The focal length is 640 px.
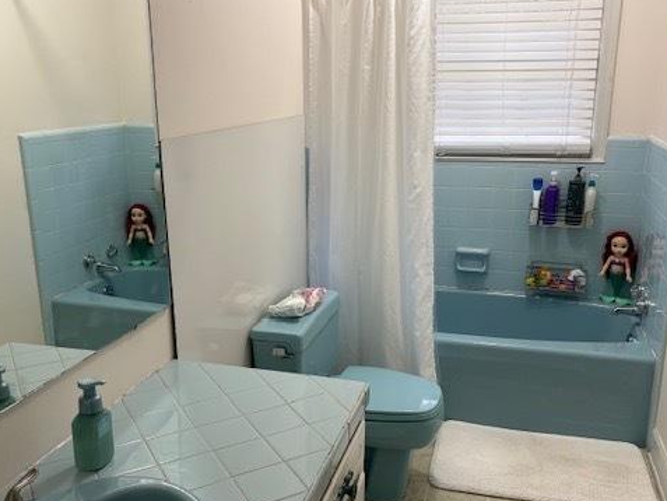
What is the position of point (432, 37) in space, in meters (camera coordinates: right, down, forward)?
(0.39, -0.83, 2.49)

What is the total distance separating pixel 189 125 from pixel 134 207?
33 centimetres

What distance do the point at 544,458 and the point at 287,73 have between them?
1914mm

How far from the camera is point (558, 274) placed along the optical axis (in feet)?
11.0

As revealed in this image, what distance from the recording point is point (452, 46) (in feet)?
10.8

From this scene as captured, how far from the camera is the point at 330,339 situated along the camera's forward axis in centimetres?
252

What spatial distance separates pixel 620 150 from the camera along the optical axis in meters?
3.16

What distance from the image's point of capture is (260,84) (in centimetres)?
225

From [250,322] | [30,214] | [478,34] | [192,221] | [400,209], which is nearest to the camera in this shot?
[30,214]

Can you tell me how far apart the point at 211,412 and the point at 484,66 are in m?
2.47

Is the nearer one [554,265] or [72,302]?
[72,302]

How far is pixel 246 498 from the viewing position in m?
1.16

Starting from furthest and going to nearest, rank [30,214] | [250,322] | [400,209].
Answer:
[400,209] > [250,322] > [30,214]

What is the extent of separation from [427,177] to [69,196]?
156cm

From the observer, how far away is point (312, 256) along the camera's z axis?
2789 mm

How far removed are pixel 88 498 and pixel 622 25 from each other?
10.0ft

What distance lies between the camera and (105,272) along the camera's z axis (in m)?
1.49

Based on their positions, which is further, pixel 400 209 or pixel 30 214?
pixel 400 209

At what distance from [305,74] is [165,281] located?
4.29ft

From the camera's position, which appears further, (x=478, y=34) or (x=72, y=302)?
(x=478, y=34)

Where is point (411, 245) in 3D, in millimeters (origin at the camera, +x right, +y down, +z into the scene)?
(327, -20, 2649)

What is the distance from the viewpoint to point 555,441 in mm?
2797

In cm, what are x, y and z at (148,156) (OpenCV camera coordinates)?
(-45, -23, 159)
